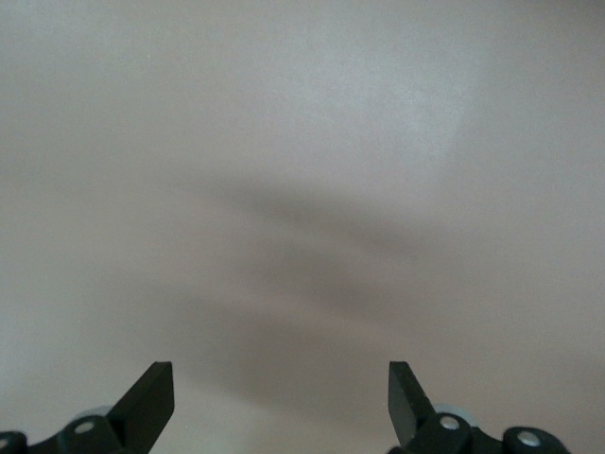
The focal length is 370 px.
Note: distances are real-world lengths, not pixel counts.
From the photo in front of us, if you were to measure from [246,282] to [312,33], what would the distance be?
0.321m

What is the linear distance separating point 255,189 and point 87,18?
29.4 centimetres

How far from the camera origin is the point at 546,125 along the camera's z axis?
1.354ft

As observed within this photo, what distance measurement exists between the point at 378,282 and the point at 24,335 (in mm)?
548

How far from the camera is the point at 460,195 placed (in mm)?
441

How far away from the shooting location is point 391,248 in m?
0.465

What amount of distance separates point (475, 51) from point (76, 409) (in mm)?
763

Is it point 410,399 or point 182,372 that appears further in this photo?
point 182,372

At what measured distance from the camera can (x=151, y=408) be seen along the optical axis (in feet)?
0.424

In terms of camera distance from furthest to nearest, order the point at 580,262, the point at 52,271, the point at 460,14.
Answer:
the point at 52,271
the point at 580,262
the point at 460,14

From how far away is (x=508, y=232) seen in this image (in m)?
0.444

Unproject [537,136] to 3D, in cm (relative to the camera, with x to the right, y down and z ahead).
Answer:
(26.6, -10.8, 41.7)

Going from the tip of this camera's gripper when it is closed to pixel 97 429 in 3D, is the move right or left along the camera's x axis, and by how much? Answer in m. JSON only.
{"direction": "left", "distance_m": 0.048}

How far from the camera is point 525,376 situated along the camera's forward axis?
48.1 centimetres

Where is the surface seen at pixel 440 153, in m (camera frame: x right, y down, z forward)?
(0.161, -0.092, 0.434)

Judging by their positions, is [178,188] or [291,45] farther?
[178,188]

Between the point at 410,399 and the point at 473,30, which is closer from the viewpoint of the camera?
the point at 410,399

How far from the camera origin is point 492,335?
474mm

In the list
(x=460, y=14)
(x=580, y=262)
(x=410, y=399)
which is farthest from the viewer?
(x=580, y=262)

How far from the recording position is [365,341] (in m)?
0.497

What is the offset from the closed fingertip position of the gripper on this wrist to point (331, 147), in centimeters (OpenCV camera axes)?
(4.2, -16.5, 28.3)

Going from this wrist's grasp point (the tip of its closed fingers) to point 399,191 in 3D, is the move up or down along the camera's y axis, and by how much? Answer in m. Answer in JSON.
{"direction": "up", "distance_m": 0.111}

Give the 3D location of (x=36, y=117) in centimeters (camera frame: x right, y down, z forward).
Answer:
(-35.9, -15.1, 48.4)

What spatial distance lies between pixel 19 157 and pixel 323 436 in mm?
586

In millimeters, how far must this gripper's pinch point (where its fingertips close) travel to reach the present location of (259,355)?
379

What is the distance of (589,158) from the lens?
1.361 ft

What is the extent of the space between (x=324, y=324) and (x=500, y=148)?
0.310 metres
